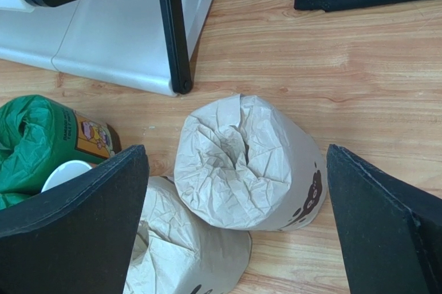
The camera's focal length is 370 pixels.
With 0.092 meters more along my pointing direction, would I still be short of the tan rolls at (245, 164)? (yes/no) No.
